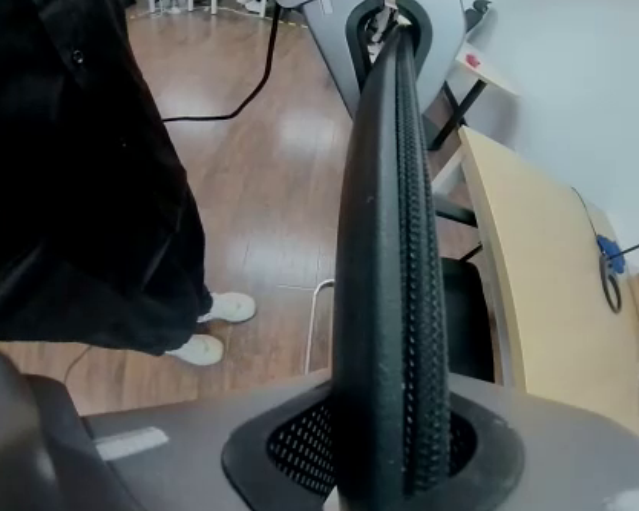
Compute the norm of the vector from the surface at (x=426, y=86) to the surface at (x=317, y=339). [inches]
39.6 inches
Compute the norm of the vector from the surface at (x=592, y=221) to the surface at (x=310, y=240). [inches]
50.7 inches
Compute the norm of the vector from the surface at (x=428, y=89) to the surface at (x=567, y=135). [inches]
68.4 inches
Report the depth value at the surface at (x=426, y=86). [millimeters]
111 millimeters
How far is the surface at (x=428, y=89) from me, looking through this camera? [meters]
0.112 meters
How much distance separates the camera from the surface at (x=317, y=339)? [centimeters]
99.6 centimeters
